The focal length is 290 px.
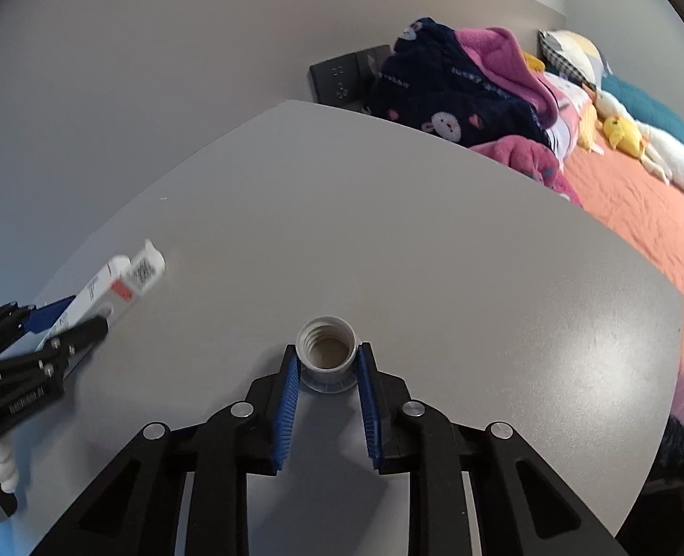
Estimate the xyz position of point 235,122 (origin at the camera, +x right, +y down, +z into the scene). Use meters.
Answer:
(-0.133, -0.199, 0.319)

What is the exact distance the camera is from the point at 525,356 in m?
0.120

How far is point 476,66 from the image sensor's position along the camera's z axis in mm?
283

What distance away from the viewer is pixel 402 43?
1.037ft

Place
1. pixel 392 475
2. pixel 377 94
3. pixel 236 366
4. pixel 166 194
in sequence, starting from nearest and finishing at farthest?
pixel 392 475
pixel 236 366
pixel 166 194
pixel 377 94

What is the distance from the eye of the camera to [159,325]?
0.536ft

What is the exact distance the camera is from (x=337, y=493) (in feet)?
0.326

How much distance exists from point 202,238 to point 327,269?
10.7 centimetres

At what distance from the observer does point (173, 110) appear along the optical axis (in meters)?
0.254

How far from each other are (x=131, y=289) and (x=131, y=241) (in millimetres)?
84

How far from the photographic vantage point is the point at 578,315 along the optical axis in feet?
0.406

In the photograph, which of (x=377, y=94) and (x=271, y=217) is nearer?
(x=271, y=217)

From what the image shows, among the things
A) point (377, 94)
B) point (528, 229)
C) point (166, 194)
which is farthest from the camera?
point (377, 94)

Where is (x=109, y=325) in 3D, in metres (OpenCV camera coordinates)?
(-0.172, 0.035, 0.165)

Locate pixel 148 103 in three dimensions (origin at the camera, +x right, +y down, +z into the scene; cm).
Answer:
(-20.9, -19.3, 22.6)

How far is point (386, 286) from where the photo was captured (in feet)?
0.511

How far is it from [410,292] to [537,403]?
8.8 centimetres

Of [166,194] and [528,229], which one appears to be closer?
[528,229]

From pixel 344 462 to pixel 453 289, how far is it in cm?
10.1

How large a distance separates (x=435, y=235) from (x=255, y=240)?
11.7 centimetres

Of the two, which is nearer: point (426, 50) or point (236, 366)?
point (236, 366)

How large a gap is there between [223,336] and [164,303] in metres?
0.060

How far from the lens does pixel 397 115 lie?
36.0 centimetres
